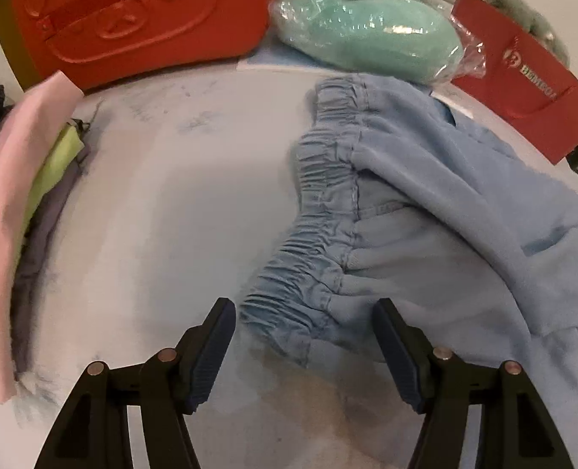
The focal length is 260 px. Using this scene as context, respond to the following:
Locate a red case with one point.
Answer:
[143, 10]

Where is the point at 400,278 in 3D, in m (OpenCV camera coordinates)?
(0.064, 0.026, 0.140)

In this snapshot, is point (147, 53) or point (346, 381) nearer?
point (346, 381)

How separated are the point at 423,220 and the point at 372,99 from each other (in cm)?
10.6

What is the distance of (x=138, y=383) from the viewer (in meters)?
0.068

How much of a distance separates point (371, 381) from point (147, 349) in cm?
14.1

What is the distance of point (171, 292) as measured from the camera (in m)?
0.153

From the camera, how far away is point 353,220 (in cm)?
15.5

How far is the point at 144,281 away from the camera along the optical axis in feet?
0.507

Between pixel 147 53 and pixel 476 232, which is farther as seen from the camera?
pixel 147 53

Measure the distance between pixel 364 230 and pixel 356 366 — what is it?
0.082 m

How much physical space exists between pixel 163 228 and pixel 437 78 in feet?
0.992

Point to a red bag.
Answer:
[531, 86]

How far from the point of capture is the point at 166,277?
0.157 metres

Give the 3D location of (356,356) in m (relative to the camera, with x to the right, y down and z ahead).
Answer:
(0.038, 0.070, 0.136)

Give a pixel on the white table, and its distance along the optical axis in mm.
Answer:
[169, 210], 175 mm

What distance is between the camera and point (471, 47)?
18.2 centimetres

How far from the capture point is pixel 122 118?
0.212m

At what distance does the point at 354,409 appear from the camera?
129mm

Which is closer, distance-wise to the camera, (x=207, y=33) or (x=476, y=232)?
(x=476, y=232)
